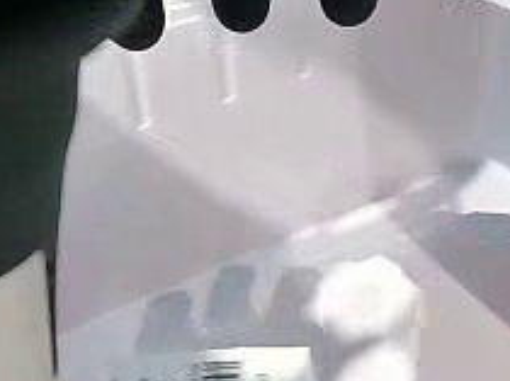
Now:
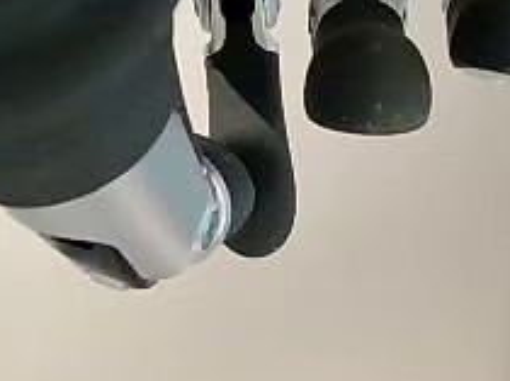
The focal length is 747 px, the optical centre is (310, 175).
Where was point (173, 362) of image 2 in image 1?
out of view
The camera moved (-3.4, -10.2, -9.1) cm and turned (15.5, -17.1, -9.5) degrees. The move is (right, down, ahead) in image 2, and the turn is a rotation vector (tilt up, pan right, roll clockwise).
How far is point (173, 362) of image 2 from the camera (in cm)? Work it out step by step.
Match in image 1: out of view, so can't triangulate
Depth: about 59.0 cm
